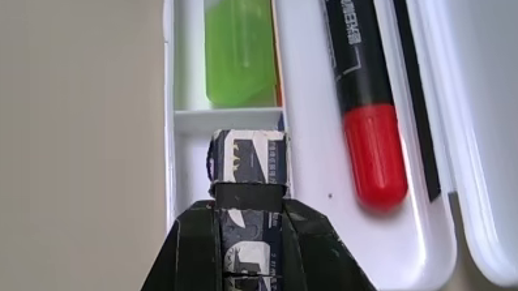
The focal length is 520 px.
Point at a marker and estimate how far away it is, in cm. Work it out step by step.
Location: (363, 88)
Opposite edges: (332, 57), (382, 47)
Apparent size = √((382 − 332)² + (57 − 47)²) = 51 px
Real size ≈ 1.7 cm
Depth = focal length × real size ÷ apparent size = 520 × 1.7 ÷ 51 = 17.3 cm
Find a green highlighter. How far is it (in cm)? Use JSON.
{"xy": [242, 75], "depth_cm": 16.9}
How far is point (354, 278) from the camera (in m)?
0.090
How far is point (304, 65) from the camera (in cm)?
18.5
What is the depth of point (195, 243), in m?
0.098
